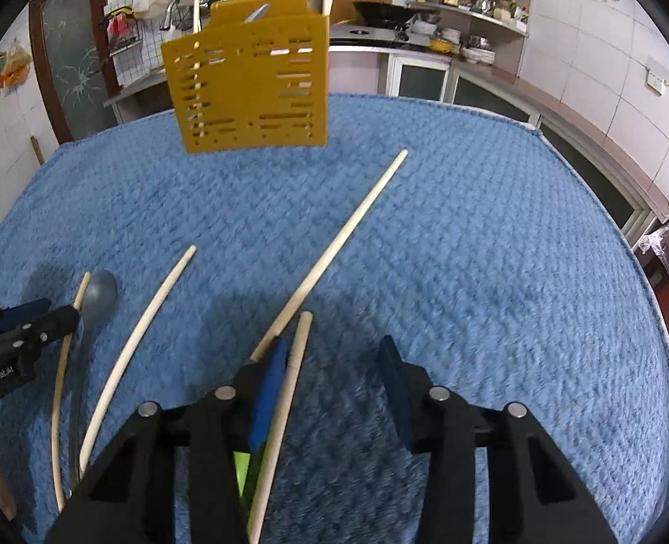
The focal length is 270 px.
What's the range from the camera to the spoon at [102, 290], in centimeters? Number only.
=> 12.6
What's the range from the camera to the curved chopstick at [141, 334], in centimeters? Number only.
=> 12.1
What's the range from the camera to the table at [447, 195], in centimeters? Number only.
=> 20.2
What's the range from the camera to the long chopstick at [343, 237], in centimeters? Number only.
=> 16.4
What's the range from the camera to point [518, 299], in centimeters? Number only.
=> 14.4
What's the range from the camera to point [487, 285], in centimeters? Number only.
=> 15.0
